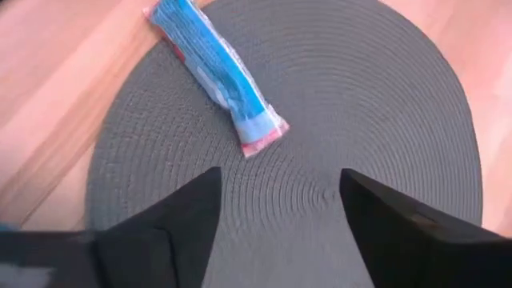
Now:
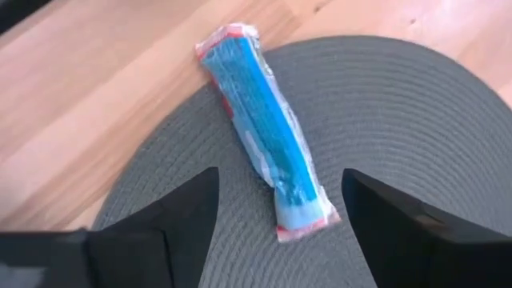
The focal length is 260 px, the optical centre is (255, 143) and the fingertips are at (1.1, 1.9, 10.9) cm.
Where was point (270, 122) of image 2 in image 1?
[212, 54]
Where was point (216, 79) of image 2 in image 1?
[165, 32]
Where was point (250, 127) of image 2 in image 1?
[198, 62]
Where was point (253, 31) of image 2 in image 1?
out of view
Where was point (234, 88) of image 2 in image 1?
[179, 34]
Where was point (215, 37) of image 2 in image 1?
out of view
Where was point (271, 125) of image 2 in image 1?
[215, 56]
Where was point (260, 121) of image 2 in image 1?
[205, 54]
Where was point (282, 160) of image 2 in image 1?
[230, 83]
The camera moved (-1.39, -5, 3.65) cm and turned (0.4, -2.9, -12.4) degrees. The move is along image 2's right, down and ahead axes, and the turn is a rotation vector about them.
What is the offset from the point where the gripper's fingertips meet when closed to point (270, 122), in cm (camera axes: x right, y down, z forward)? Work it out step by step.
Same point in image 1: (212, 54)
Lens distortion: small
Corrected for the turn = (212, 54) rotated by (-0.4, 2.9, 12.4) degrees = (245, 51)
Disparity in y = 51 − 122 = -71 px
Pixels from centre = 51 − 143 = -92 px
Depth = (focal length × move down − pixels from centre × move ahead) ÷ disparity = (260 × (-5) − (-92) × 3.65) ÷ (-71) = (-1300 − (-335.8)) ÷ (-71) = -964.2 ÷ (-71) = 13.6 cm
Right of the camera = (x − centre x) × depth ÷ focal length = (270 − 255) × 13.6 ÷ 260 = 0.8 cm
Down from the camera = (y − centre y) × depth ÷ focal length = (122 − 143) × 13.6 ÷ 260 = -1.1 cm
From the fingertips = (right, down, depth) − fingertips = (0.8, -1.1, 13.6) − (1.1, 1.9, 10.9) = (-0.3, -3.0, 2.7) cm
If I closed now, would that point be between the fingertips? no
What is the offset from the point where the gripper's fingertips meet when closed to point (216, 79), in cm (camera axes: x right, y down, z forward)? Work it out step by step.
Same point in image 1: (165, 32)
Lens distortion: small
Corrected for the turn = (165, 32) rotated by (-0.4, 2.9, 12.4) degrees = (205, 21)
Disparity in y = 21 − 79 = -58 px
Pixels from centre = 21 − 143 = -122 px
Depth = (focal length × move down − pixels from centre × move ahead) ÷ disparity = (260 × (-5) − (-122) × 3.65) ÷ (-58) = (-1300 − (-445.3)) ÷ (-58) = -854.7 ÷ (-58) = 14.7 cm
Right of the camera = (x − centre x) × depth ÷ focal length = (216 − 255) × 14.7 ÷ 260 = -2.2 cm
Down from the camera = (y − centre y) × depth ÷ focal length = (79 − 143) × 14.7 ÷ 260 = -3.6 cm
From the fingertips = (right, down, depth) − fingertips = (-2.2, -3.6, 14.7) − (1.1, 1.9, 10.9) = (-3.3, -5.5, 3.8) cm
If I closed now, would that point be between the fingertips? no
